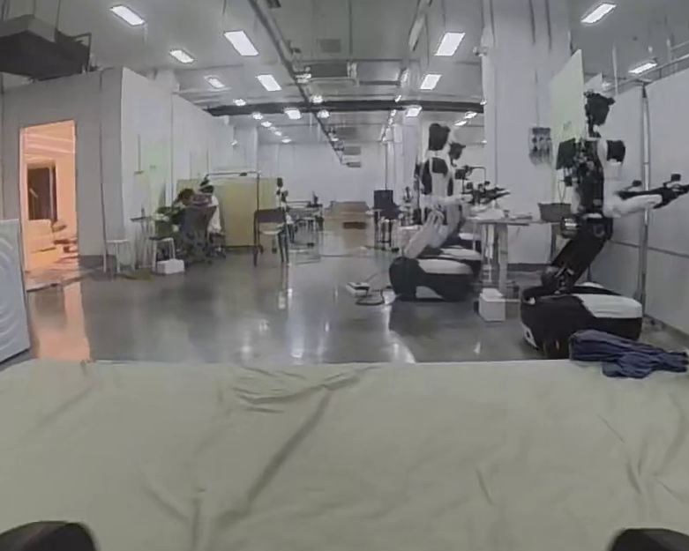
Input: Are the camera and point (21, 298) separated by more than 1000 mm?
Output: yes
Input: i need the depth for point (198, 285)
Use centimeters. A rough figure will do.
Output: around 549 cm
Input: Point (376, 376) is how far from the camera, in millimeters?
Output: around 1096 mm
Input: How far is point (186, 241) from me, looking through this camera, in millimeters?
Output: around 6760 mm
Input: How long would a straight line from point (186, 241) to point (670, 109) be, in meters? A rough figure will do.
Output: around 5.94 m
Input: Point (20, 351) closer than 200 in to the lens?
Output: yes
